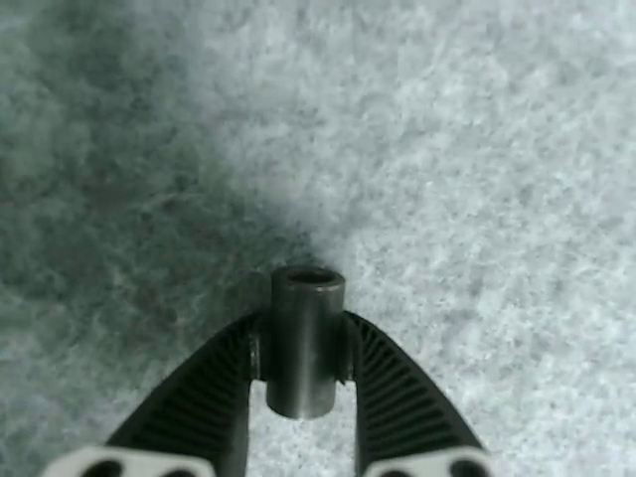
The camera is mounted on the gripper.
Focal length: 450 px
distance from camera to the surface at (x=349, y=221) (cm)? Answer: 12.5
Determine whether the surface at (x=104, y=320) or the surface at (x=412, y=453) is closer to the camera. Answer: surface at (x=412, y=453)
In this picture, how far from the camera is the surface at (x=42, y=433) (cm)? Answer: 11.2
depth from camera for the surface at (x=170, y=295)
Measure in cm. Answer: 11.7
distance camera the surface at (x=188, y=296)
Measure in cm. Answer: 11.8
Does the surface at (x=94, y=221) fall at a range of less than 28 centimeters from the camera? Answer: Yes.
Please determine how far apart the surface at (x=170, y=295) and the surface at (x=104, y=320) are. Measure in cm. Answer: 1.7
